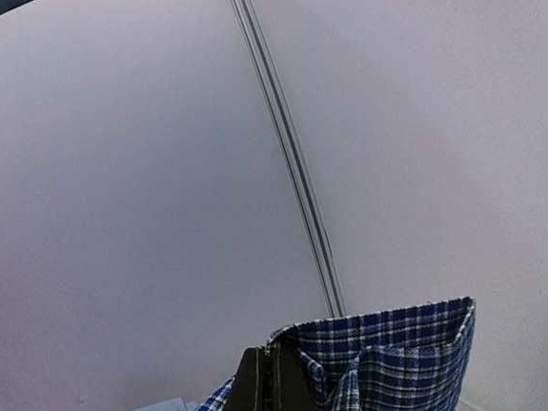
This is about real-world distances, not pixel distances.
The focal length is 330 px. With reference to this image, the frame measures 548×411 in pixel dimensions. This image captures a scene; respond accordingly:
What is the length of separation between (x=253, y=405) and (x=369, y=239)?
20.44 inches

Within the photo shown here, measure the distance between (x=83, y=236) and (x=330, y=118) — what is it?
1.638ft

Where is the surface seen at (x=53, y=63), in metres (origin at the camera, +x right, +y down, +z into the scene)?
(-0.431, -0.278, 0.501)

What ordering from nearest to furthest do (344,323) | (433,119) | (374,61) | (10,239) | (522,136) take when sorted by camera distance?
1. (344,323)
2. (522,136)
3. (433,119)
4. (374,61)
5. (10,239)

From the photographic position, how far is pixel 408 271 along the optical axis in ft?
1.57

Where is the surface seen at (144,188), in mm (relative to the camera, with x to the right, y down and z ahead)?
(-244, -31, 587)

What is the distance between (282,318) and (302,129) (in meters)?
0.41

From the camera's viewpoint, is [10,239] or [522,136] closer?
[522,136]

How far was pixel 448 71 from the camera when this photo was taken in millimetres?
296

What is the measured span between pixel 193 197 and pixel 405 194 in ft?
1.27

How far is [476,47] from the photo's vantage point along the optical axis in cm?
25.3

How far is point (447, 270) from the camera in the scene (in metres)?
0.40

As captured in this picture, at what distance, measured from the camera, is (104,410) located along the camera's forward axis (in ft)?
1.85

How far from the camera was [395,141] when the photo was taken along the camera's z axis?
1.356 ft

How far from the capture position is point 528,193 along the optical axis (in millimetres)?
256

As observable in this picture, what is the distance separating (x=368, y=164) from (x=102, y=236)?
1.604ft

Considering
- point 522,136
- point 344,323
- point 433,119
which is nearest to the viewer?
point 344,323

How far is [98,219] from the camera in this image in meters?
0.56

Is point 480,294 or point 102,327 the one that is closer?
point 480,294

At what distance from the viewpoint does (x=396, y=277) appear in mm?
511

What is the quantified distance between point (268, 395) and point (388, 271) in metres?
0.50

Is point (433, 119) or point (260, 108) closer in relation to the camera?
point (433, 119)

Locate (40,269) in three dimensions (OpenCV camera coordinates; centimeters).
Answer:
(-44.8, 12.8, 51.4)
